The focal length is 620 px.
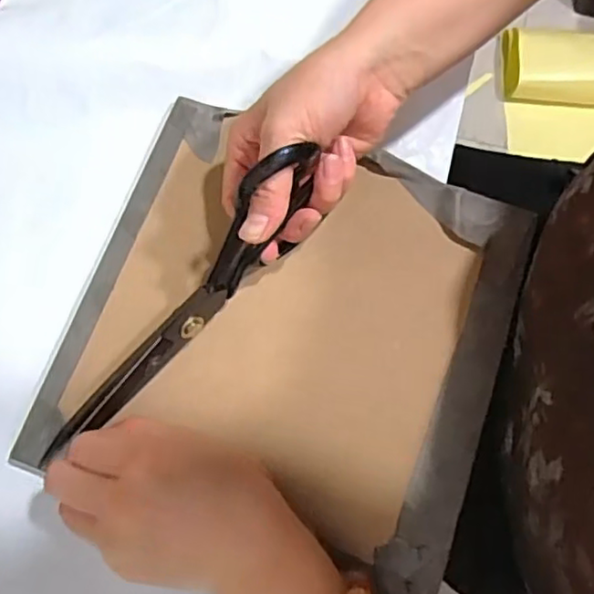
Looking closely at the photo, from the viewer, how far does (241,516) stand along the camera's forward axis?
1.015ft

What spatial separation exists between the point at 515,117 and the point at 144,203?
1.069 metres

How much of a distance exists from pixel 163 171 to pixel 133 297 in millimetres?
93

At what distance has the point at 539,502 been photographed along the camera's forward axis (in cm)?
28.9

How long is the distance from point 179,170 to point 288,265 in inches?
4.00

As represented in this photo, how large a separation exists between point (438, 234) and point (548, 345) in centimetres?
11.9

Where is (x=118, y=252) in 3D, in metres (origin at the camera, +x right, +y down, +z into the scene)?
(-0.117, -0.030, 0.398)

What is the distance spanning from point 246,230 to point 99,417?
0.144 meters

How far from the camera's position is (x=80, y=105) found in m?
0.428

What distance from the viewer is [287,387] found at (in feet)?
1.265

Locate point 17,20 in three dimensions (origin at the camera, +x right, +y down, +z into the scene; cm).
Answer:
(-20.2, -20.0, 42.6)

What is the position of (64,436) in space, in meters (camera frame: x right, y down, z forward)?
(-0.136, 0.081, 0.362)

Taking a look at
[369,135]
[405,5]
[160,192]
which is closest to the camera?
[405,5]

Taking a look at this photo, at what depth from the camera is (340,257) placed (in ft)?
1.328

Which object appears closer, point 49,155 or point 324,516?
point 324,516

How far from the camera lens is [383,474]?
1.234 ft

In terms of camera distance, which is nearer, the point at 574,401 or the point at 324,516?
the point at 574,401

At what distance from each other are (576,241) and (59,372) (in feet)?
0.999

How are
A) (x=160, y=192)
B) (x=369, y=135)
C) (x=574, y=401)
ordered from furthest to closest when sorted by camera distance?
(x=160, y=192) > (x=369, y=135) > (x=574, y=401)

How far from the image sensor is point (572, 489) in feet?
0.904

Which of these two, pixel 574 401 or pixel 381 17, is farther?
pixel 381 17

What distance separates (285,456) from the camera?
37.5 centimetres

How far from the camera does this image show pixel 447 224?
16.09 inches
